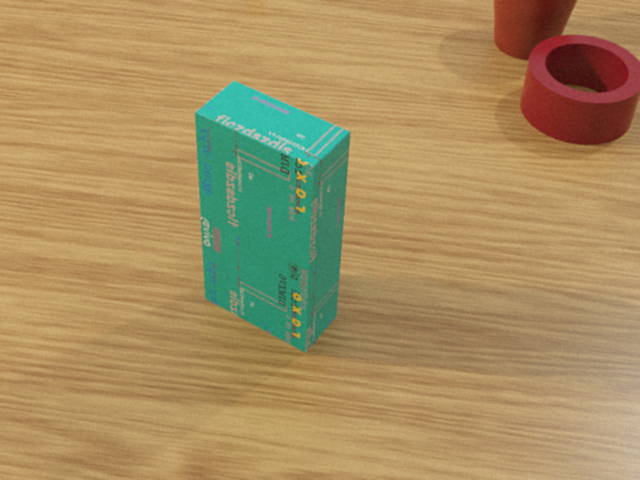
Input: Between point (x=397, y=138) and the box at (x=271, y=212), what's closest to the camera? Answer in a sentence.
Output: The box at (x=271, y=212) is closer.
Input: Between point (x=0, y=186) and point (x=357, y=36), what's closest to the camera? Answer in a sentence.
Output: Point (x=0, y=186) is closer.
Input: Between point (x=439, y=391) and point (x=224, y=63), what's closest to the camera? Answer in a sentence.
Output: Point (x=439, y=391) is closer.
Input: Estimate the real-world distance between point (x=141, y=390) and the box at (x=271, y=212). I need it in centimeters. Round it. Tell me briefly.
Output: Just about 16 centimetres.
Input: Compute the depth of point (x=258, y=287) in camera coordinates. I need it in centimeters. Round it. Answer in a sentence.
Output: Its depth is about 76 centimetres.
